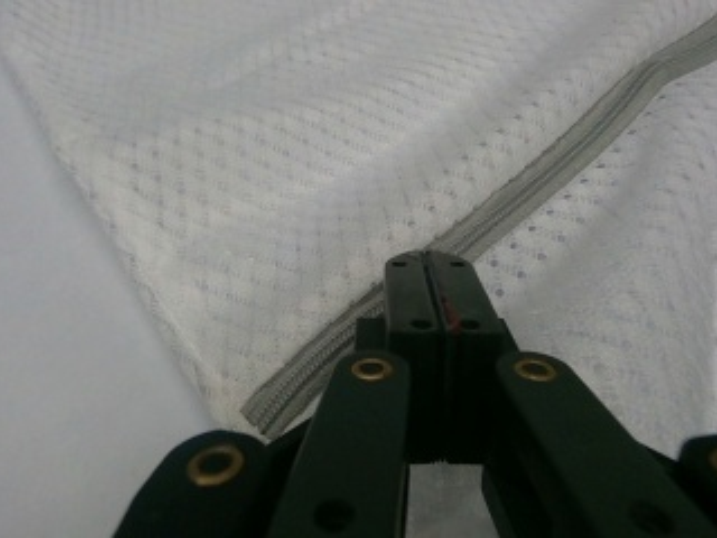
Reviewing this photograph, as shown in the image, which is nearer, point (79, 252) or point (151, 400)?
point (151, 400)

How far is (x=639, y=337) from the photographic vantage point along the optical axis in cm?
10.8

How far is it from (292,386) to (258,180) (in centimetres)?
7.0

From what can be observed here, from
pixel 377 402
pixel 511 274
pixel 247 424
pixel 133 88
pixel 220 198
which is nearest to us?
pixel 377 402

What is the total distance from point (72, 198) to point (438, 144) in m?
0.115

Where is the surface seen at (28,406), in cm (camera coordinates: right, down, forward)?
(-8.1, 3.4, 12.1)

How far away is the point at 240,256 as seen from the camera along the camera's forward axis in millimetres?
125

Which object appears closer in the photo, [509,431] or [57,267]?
[509,431]

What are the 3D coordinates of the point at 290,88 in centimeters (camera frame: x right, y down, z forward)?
(-2.4, -6.3, 17.2)

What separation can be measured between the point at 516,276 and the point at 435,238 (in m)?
0.023

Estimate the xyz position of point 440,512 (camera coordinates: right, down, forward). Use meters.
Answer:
(0.015, 0.044, 0.088)

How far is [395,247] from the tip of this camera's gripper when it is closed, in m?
0.017

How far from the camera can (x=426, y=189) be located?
13.5cm

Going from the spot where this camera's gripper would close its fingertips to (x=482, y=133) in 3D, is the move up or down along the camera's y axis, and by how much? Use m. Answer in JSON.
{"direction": "up", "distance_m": 0.050}

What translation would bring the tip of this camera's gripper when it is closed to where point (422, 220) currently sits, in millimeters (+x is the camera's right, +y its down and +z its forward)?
(3, -20, 16)

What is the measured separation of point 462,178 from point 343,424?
0.094 m

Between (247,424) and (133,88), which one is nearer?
(247,424)

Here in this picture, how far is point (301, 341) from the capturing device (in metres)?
0.106

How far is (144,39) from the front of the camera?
0.653 feet

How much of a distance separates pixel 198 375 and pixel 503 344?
64 mm

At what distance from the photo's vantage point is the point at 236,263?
0.124 m

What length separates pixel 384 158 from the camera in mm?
148

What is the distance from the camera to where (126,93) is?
0.596 feet

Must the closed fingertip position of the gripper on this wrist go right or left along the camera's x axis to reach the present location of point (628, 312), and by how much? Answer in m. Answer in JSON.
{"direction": "right", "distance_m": 0.050}

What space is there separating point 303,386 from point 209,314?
3.1 centimetres

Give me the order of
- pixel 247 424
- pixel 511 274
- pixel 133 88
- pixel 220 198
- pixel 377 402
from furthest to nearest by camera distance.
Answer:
pixel 133 88 → pixel 220 198 → pixel 511 274 → pixel 247 424 → pixel 377 402

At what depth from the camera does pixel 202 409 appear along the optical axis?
0.325 feet
